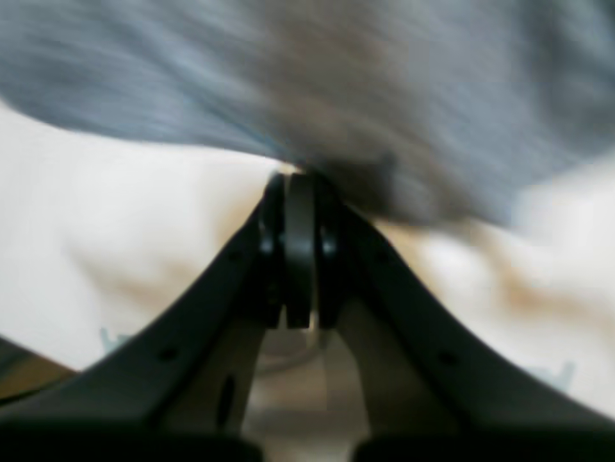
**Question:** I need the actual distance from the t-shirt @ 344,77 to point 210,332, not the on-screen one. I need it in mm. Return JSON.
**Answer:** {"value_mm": 81}

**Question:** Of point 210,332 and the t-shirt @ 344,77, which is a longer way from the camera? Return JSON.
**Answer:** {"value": "t-shirt @ 344,77"}

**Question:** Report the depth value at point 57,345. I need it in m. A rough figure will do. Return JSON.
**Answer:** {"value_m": 0.16}

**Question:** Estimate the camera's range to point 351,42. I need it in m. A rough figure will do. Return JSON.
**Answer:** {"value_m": 0.10}

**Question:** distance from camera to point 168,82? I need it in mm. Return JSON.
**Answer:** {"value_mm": 111}

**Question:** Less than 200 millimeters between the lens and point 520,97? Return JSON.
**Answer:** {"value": true}

